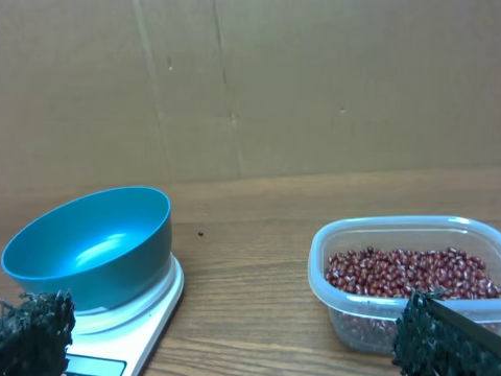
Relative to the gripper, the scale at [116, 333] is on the left.
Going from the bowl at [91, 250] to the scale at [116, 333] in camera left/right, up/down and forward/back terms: 6.5 centimeters to the right, 6.0 centimeters down and 9.5 centimeters back.
